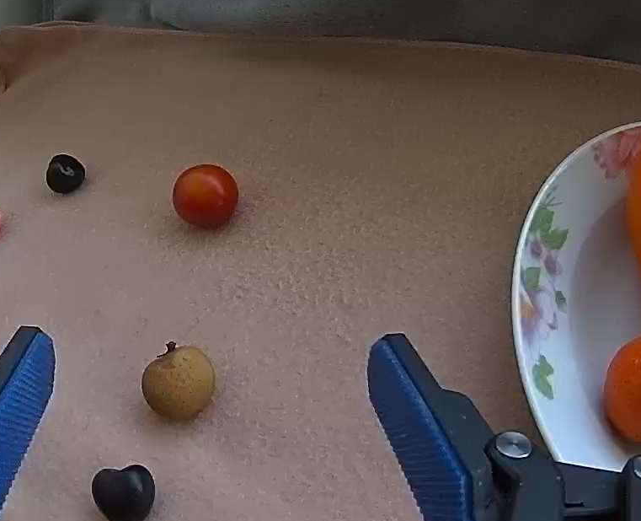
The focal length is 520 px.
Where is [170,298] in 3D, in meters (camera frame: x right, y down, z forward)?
(-0.069, 0.018, 0.235)

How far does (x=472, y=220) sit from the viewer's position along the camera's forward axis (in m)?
0.227

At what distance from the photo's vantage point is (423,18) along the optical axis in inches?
10.28

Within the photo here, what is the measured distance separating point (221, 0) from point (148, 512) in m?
0.303

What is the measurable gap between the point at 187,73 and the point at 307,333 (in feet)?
0.708

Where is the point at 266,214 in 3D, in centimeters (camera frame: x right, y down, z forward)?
(-2.6, -2.2, 25.2)

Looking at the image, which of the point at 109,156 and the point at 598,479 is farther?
the point at 109,156

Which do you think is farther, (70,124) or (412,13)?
(70,124)

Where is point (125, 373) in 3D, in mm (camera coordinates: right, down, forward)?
(-84, 52, 215)

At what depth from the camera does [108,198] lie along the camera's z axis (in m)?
0.282

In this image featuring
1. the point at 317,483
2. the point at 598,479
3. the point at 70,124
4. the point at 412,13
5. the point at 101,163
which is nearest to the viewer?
the point at 598,479

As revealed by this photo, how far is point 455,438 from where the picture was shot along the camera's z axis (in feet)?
0.266

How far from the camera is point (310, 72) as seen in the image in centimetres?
30.4

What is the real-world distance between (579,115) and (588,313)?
0.114 m

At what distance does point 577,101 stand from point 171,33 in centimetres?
28.4

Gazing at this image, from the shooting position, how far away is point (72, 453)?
0.193m

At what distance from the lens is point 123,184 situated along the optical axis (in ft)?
0.938

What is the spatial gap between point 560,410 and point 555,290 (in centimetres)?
4.7

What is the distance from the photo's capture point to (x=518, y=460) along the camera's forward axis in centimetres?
7.5

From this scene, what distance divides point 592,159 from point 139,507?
0.223 m

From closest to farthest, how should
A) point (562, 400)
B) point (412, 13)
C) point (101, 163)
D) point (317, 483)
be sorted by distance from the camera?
point (562, 400) → point (317, 483) → point (412, 13) → point (101, 163)

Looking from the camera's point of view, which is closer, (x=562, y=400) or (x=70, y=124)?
(x=562, y=400)

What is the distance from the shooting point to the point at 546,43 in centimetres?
24.7
